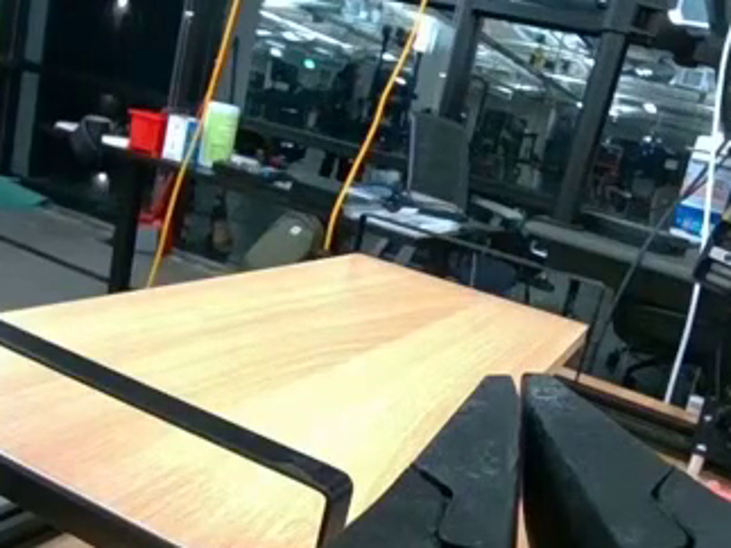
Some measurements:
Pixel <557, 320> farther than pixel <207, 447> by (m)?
Pixel <557, 320> sits deeper in the scene than pixel <207, 447>, by 0.290 meters.
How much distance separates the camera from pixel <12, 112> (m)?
Pixel <12, 112> lies at roughly 4.144 meters from the camera.
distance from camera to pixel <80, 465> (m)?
Pixel <80, 465> is at a depth of 0.219 meters.
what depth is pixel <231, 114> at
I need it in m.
Looking through the camera, pixel <231, 114> is about 2.511 meters away.
